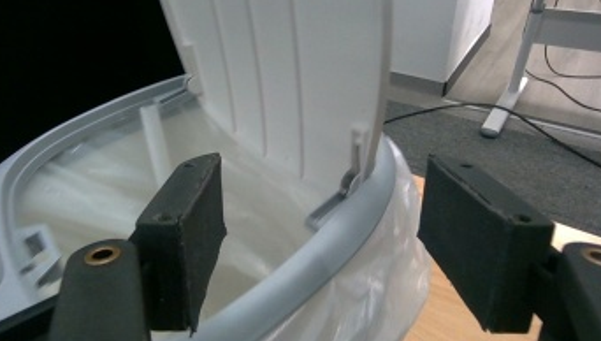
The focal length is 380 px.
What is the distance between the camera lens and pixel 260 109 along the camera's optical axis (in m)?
0.214

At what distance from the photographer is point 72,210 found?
226mm

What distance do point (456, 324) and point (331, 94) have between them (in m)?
0.303

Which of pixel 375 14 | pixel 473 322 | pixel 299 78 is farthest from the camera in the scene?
pixel 473 322

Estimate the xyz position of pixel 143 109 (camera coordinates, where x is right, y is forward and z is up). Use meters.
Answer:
(-0.105, 0.251, 0.041)

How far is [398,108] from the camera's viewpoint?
175.5 cm

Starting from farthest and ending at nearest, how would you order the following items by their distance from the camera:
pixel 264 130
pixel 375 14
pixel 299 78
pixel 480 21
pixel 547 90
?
pixel 480 21, pixel 547 90, pixel 264 130, pixel 299 78, pixel 375 14

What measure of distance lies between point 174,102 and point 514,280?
0.776ft

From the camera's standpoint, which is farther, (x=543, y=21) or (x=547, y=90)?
(x=547, y=90)

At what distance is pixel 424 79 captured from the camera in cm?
180.1

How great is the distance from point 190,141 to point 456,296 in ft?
0.988

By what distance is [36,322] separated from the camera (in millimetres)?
62

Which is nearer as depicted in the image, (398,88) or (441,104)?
(441,104)

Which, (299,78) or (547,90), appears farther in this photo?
(547,90)

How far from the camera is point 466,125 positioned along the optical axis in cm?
160.9

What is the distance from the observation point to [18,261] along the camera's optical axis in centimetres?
15.1

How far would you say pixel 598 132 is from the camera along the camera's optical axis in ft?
4.923

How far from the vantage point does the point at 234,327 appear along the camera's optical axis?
12.5 centimetres

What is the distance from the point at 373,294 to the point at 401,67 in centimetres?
182.5

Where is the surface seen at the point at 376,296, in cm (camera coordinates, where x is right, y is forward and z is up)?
(2.9, 14.9, -4.8)

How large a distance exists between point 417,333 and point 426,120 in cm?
141.7

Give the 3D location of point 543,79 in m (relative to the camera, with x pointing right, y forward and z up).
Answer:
(1.150, 1.816, 0.430)

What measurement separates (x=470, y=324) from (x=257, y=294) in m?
0.311
